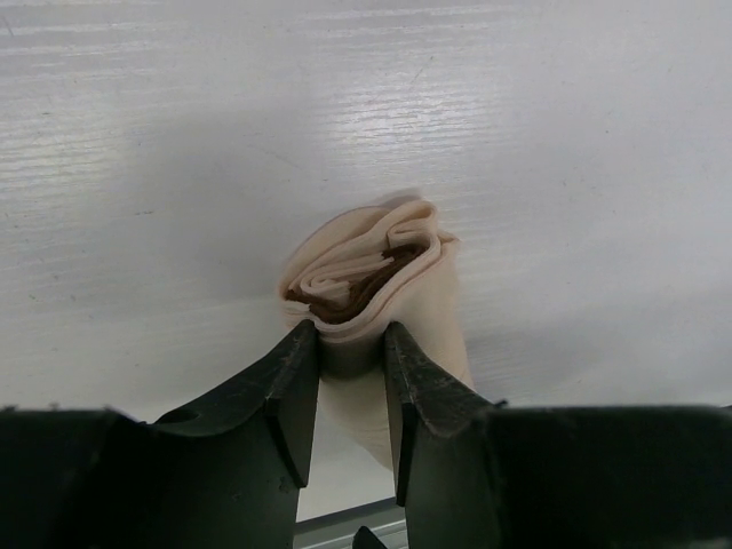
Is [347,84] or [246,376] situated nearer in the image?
[246,376]

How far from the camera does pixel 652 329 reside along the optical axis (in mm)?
249

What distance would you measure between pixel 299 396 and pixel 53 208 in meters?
0.086

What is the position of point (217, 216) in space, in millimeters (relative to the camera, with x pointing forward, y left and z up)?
(136, 46, 20)

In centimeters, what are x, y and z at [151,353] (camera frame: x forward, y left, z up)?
(16.1, 7.9, -2.6)

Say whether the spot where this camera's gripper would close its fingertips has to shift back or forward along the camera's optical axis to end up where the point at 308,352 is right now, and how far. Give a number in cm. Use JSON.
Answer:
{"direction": "back", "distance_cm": 2.9}

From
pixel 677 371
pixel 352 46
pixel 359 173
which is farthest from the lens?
pixel 677 371

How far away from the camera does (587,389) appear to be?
272mm

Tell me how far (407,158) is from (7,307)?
13.1cm

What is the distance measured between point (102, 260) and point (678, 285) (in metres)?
0.259

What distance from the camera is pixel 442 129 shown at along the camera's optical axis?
0.455 feet

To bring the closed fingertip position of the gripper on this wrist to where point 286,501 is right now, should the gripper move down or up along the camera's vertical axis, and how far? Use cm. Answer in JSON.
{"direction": "down", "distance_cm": 2.9}

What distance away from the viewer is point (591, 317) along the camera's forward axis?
225 millimetres

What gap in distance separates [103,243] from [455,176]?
4.41 inches

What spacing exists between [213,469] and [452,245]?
0.128m

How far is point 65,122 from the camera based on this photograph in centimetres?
10.9

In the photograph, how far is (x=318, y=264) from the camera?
0.494 ft

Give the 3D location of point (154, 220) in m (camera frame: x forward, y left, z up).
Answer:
(0.131, 0.063, 0.018)

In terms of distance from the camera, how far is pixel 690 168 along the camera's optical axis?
17.9 centimetres

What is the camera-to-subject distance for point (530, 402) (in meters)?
0.261

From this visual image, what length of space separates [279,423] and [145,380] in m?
0.110

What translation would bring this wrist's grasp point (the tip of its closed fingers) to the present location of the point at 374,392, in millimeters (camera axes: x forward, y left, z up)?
(5, -8, -22)

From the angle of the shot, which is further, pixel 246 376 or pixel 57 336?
pixel 57 336

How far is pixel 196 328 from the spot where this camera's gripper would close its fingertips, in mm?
57

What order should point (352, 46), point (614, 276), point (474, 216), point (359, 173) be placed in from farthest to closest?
point (614, 276), point (474, 216), point (359, 173), point (352, 46)

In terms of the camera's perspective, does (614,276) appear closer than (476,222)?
No

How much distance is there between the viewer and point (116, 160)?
0.118 m
